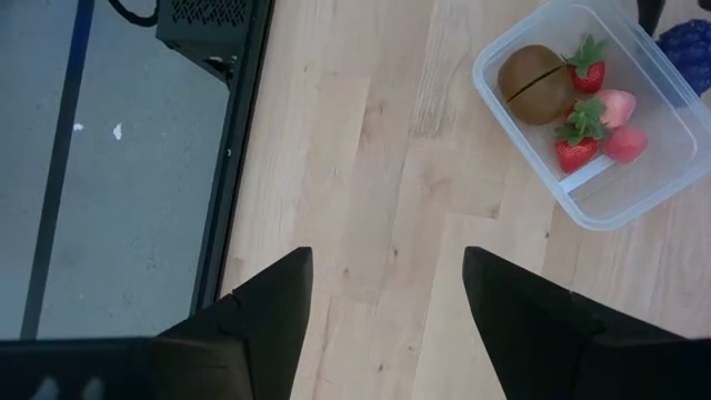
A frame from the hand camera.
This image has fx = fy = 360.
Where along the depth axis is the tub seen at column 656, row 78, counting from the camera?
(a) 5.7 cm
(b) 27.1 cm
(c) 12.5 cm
(b)
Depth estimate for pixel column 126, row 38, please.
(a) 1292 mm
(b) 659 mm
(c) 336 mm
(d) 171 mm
(a)
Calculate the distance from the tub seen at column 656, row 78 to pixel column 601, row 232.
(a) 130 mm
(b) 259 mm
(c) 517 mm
(a)
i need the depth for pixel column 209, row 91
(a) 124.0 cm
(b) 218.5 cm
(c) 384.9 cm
(a)
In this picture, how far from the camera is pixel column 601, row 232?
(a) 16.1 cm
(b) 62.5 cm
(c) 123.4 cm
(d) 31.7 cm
(d)
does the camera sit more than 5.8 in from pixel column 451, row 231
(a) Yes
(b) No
(a)
